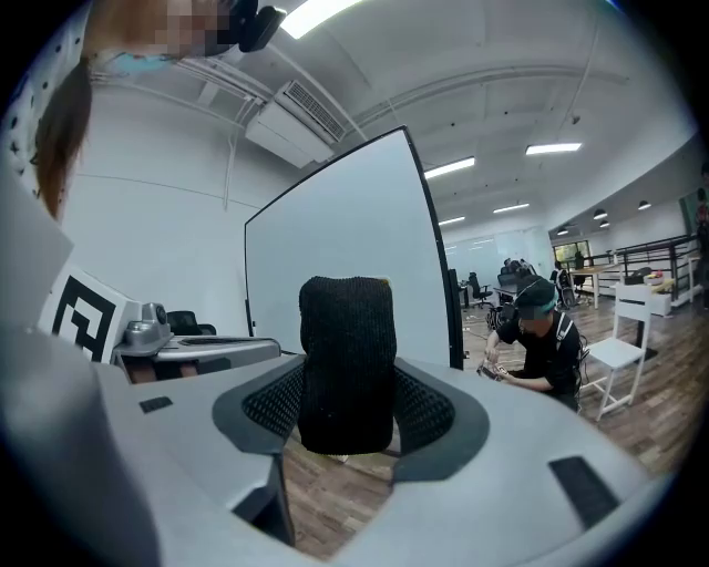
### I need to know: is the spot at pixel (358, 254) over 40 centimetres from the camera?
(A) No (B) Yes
B

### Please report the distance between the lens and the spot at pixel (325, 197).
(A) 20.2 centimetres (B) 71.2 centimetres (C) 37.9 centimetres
B

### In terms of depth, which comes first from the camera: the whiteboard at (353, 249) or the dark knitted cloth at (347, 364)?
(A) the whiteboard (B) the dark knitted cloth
B

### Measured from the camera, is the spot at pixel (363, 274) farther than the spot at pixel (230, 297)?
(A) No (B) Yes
A

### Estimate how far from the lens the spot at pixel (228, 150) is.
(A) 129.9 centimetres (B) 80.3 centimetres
A

